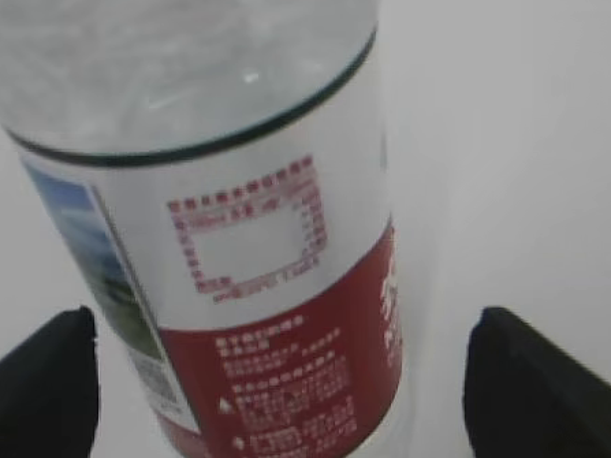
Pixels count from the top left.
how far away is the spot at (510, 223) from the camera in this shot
I'd say 240 mm.

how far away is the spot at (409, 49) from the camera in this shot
I'd say 330 mm.

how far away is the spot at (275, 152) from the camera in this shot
I'd say 93 mm.

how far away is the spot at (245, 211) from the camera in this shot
I'd say 97 mm.

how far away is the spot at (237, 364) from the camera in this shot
I'd say 120 mm.

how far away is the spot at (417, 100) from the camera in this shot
I'd say 300 mm.

